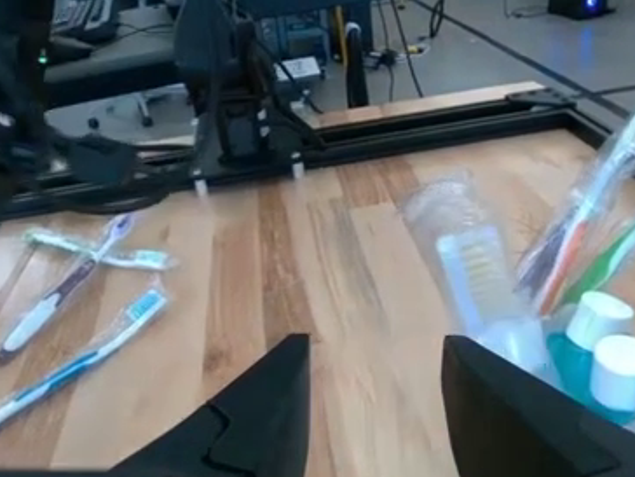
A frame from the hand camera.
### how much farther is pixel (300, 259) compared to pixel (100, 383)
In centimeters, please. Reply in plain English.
That's about 10.2 centimetres.

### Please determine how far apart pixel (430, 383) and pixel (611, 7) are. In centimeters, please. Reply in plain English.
Estimated: 531.2 centimetres.

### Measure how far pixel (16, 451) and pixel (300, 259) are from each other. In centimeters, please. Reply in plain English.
About 24.9 centimetres apart.

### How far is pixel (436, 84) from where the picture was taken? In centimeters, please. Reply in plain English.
Around 359.5 centimetres.

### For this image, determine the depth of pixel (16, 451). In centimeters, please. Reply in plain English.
I'd say 33.8 centimetres.

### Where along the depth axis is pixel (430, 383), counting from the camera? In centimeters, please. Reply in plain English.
The depth is 34.6 centimetres.

